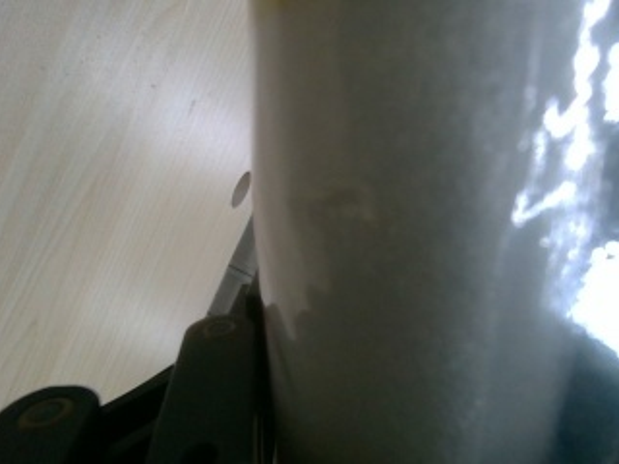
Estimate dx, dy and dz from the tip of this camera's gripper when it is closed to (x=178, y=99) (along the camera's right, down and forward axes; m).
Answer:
(-0.113, -0.106, 0.209)

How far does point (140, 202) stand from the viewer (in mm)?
334

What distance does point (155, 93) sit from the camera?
11.51 inches

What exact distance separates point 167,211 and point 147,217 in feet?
0.085

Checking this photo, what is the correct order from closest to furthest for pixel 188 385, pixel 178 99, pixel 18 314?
pixel 188 385 < pixel 18 314 < pixel 178 99

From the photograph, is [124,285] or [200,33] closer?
[200,33]

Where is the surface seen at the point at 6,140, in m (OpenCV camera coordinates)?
(-0.140, -0.043, 0.203)

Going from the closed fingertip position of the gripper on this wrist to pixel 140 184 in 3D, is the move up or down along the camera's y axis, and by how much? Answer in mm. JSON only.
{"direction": "up", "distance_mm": 42}

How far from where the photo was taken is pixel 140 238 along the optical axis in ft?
1.177

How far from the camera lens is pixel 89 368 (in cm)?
37.8

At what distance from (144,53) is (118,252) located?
15.5 centimetres

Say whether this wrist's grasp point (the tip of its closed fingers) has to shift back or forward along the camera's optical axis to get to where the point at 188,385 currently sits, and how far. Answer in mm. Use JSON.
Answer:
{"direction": "back", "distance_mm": 47}

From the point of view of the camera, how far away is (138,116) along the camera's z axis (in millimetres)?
287

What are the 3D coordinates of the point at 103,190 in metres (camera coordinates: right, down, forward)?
(-0.136, -0.028, 0.287)

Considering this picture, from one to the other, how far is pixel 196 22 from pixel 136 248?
18.5cm

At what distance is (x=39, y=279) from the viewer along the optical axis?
0.267m

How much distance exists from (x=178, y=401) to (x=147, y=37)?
0.257 m

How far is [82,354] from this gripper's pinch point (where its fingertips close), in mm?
331

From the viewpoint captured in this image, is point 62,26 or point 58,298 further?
point 58,298

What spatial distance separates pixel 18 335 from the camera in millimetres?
272

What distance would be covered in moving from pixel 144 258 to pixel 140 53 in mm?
183

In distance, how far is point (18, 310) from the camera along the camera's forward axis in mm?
261

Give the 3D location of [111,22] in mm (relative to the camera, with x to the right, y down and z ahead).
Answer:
(-105, -112, 229)

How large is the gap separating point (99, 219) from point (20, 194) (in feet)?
0.242

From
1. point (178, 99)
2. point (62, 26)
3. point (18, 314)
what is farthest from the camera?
point (178, 99)

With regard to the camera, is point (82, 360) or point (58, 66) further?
point (82, 360)

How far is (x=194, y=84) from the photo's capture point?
0.329 m
